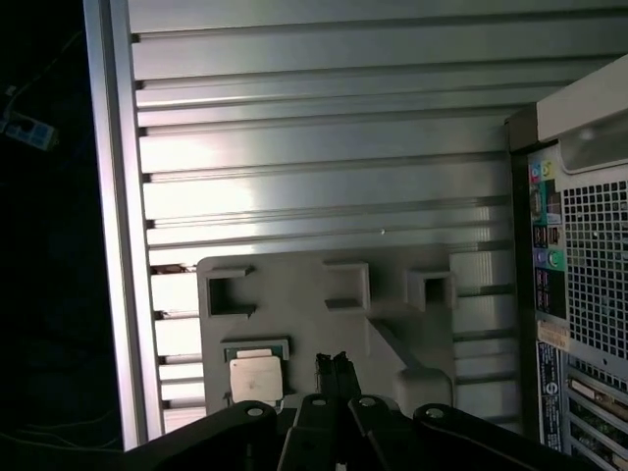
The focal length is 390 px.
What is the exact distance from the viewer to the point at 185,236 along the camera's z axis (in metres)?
0.336

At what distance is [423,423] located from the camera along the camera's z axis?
105 mm

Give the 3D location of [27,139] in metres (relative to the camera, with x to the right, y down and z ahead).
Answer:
(-0.831, -0.302, 1.125)

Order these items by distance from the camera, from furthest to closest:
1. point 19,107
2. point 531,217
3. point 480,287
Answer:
point 19,107
point 480,287
point 531,217

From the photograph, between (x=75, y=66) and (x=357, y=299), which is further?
(x=75, y=66)

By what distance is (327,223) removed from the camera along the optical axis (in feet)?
1.108

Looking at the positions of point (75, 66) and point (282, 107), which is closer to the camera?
point (282, 107)

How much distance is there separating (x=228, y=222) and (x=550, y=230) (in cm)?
26.1

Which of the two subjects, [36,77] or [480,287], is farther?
[36,77]

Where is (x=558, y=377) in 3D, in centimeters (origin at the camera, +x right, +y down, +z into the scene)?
(21.2, 11.6, 33.0)

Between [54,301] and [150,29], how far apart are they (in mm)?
1103

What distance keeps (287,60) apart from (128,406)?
33.1cm

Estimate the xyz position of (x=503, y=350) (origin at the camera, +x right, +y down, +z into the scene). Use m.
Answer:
(0.171, 0.096, 0.345)

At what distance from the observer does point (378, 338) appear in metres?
0.294

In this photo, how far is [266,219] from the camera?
336mm

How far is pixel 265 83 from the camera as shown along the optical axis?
1.089 feet

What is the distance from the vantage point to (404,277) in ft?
1.100

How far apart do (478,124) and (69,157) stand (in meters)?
1.189

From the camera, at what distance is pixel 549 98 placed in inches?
10.52

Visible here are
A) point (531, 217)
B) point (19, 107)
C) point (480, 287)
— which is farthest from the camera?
point (19, 107)

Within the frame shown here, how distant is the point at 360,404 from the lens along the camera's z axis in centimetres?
11.7

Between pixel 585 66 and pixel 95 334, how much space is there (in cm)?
128.7

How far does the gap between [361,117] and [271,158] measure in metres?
0.086
